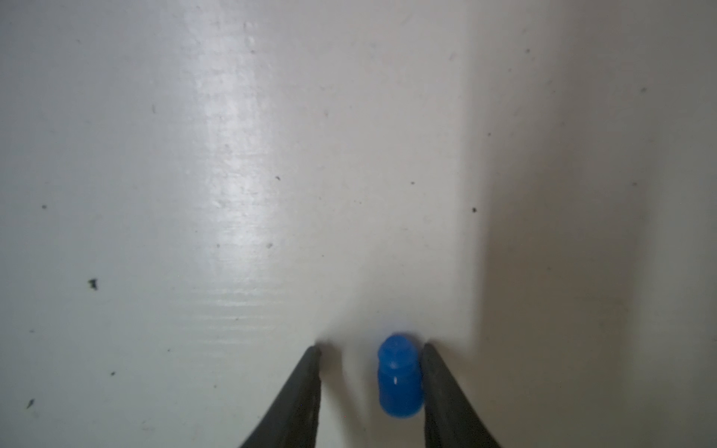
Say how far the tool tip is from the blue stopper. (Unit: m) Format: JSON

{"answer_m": 0.014}

